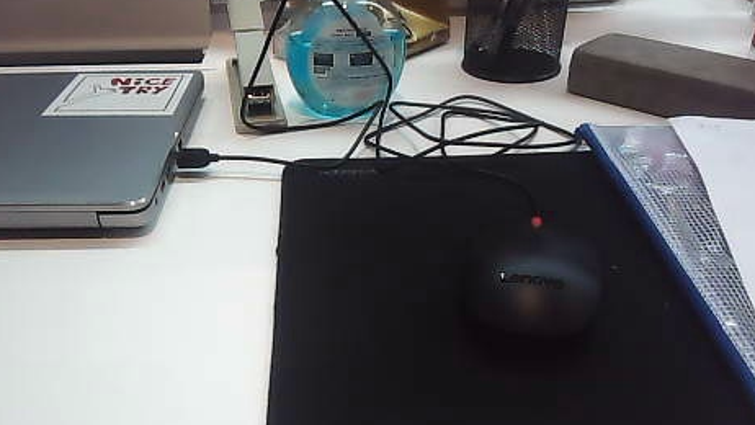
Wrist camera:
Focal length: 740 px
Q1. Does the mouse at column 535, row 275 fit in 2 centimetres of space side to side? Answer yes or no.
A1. No.

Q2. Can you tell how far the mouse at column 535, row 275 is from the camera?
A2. 323 millimetres.

